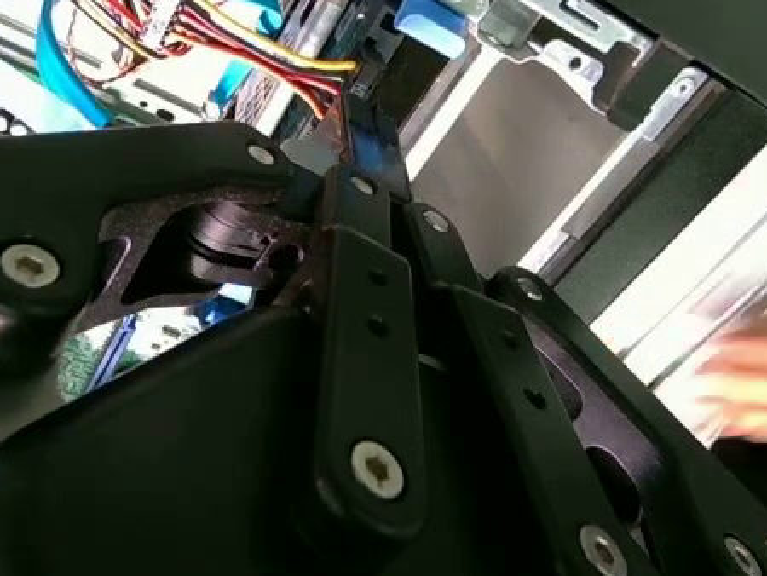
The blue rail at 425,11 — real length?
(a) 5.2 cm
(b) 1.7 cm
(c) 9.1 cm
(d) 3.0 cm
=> (b) 1.7 cm
